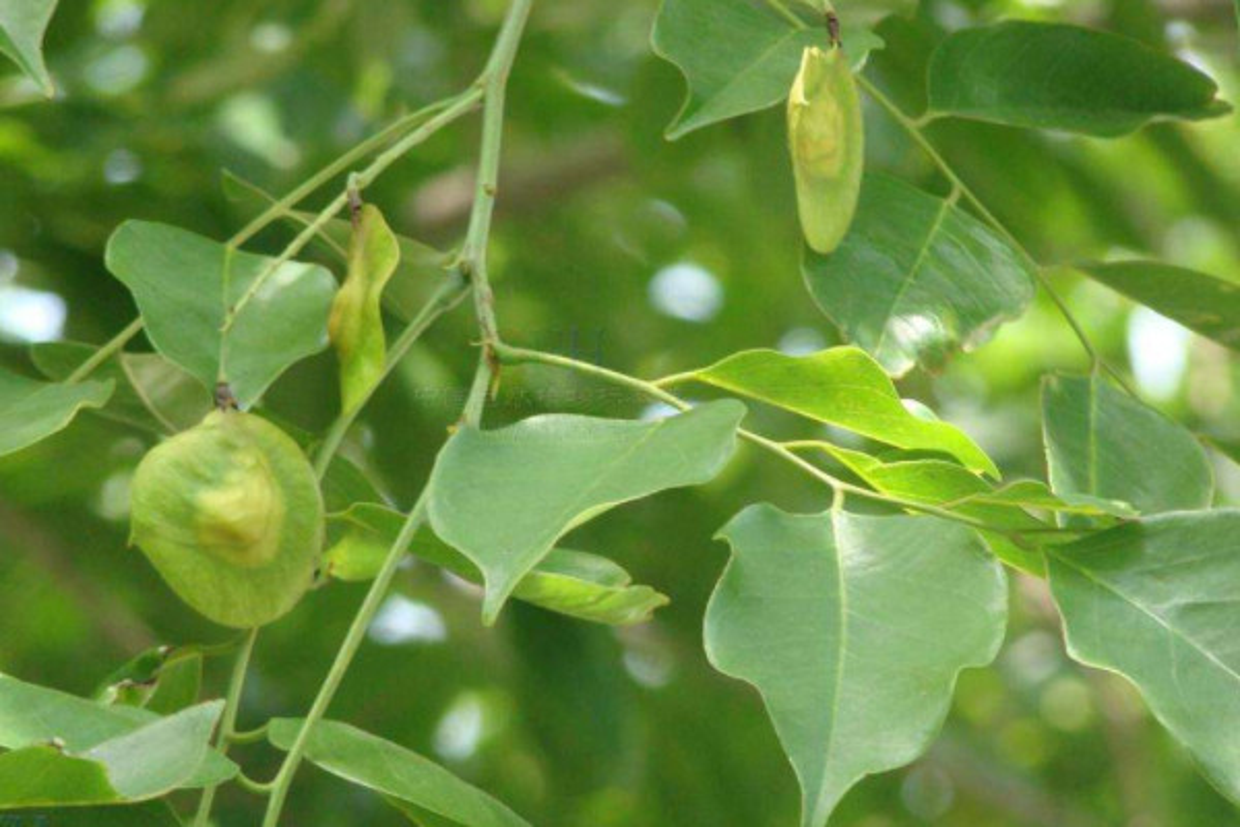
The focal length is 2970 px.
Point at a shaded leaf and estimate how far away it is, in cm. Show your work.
Position in the image: (536, 588)
Endpoints: (342, 538), (664, 604)
Span in pixels = √((664 - 342)² + (604 - 538)²) = 329 px
True span ≈ 7.6 cm
Distance from the camera = focal length × true span / span in pixels = 2970 × 7.6 / 329 = 68.6 cm
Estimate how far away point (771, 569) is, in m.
0.638
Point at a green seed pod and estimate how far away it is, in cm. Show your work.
Position in the image: (230, 517)
Endpoints: (197, 426), (267, 621)
Span in pixels = √((267 - 197)² + (621 - 426)²) = 207 px
True span ≈ 4.6 cm
Distance from the camera = focal length × true span / span in pixels = 2970 × 4.6 / 207 = 66.0 cm
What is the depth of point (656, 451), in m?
0.624
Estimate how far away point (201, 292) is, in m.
0.713
